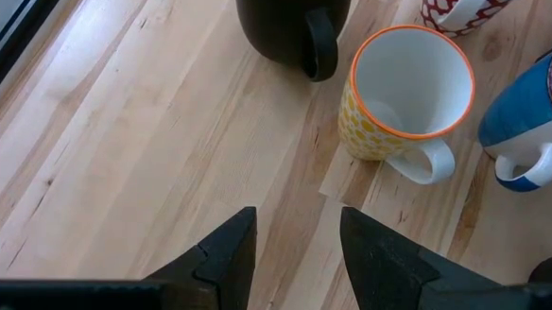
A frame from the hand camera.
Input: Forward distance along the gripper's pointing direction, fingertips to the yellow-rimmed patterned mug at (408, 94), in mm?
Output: It's 182 mm.
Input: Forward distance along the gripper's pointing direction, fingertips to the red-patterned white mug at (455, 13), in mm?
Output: It's 193 mm.
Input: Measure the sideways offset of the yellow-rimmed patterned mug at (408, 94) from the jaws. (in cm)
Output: For the yellow-rimmed patterned mug at (408, 94): 10.8 cm to the right.
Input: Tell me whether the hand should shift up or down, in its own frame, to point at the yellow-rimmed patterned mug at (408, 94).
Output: To aim directly at the yellow-rimmed patterned mug at (408, 94), the end effector must shift, in its own frame, up.
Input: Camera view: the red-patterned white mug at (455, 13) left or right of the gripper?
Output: That's right.
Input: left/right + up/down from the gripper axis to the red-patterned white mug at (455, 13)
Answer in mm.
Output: The alignment correction needed for the red-patterned white mug at (455, 13) in the gripper's own frame is 143 mm to the right and 91 mm up.
